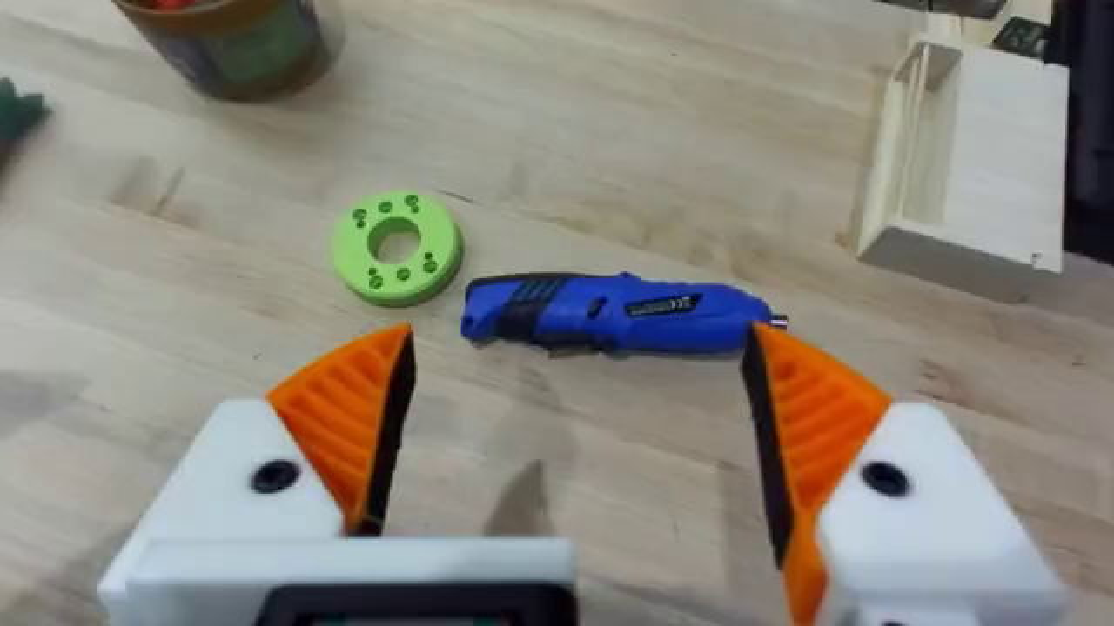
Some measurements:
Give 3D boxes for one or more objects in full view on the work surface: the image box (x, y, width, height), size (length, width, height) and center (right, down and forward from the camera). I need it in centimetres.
- blue electric screwdriver: [461, 273, 324, 82], [20.3, 4.6, 4.5], [4.1, 0.5, 42.9] cm
- white wooden box: [851, 31, 218, 270], [18.8, 11.6, 5.3], [30.1, -11.0, 47.2] cm
- green plastic ring: [332, 191, 131, 115], [8.8, 8.6, 2.2], [-11.4, -4.4, 46.2] cm

